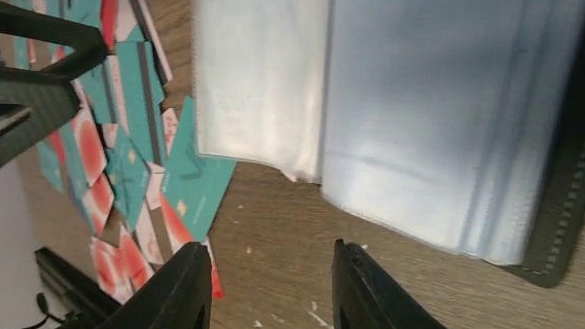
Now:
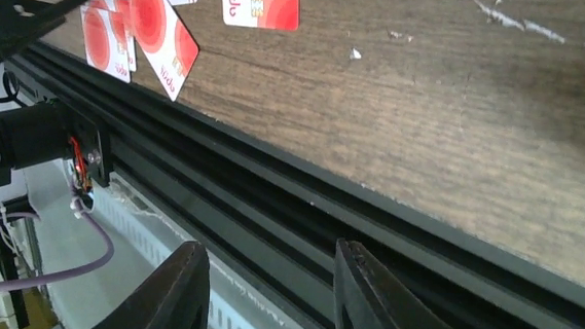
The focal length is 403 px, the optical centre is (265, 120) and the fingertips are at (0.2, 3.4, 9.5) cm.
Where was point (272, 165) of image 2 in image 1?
out of view
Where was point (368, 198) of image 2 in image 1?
out of view
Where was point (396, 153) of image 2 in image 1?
out of view
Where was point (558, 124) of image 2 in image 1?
out of view
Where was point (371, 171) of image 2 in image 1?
out of view
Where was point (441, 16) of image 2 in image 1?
[292, 311]
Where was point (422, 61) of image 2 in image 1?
out of view
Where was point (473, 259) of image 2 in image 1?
out of view
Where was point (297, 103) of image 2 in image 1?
out of view
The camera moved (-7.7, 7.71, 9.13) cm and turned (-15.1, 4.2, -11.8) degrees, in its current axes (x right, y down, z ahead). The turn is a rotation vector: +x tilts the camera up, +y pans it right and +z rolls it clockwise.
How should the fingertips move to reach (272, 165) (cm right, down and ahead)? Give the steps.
In image 1: out of view, so can't triangulate
Depth ≈ 22.4 cm
Right of the camera = (x − centre x) × depth ÷ focal length = (272 − 265) × 22.4 ÷ 403 = 0.4 cm
Down from the camera = (y − centre y) × depth ÷ focal length = (165 − 120) × 22.4 ÷ 403 = 2.5 cm
From the fingertips = (right, down, depth) − fingertips = (0.4, 2.5, 22.4) − (0.2, 3.4, 9.5) = (0.2, -0.9, 12.9) cm
Is that point where the fingertips would close? no
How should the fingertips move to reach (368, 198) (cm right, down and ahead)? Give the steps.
In image 1: out of view, so can't triangulate
Depth ≈ 17.9 cm
Right of the camera = (x − centre x) × depth ÷ focal length = (368 − 265) × 17.9 ÷ 403 = 4.6 cm
Down from the camera = (y − centre y) × depth ÷ focal length = (198 − 120) × 17.9 ÷ 403 = 3.5 cm
From the fingertips = (right, down, depth) − fingertips = (4.6, 3.5, 17.9) − (0.2, 3.4, 9.5) = (4.4, 0.1, 8.4) cm
Is that point where the fingertips would close? no
